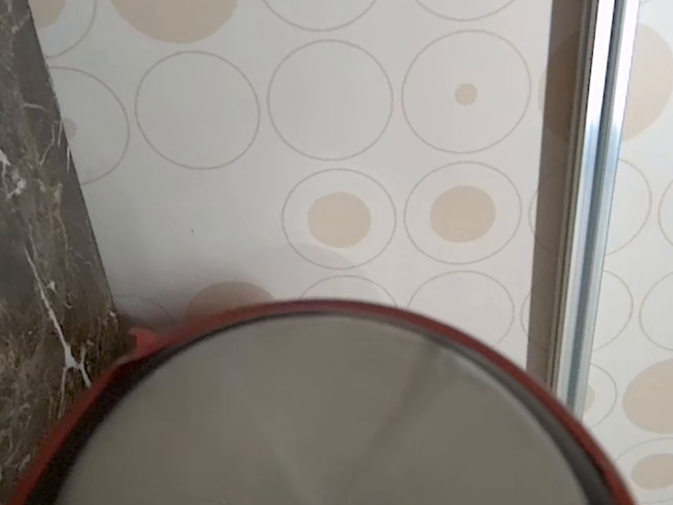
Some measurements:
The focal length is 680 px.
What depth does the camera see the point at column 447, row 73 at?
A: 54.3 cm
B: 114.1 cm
A

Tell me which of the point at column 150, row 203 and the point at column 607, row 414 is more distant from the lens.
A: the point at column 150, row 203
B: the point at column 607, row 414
B

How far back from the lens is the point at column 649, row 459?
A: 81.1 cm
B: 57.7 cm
A

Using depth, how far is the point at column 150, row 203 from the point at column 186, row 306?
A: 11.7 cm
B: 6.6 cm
A

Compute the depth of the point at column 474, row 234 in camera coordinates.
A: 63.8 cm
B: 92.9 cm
A

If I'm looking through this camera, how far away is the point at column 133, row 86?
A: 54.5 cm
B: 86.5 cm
A

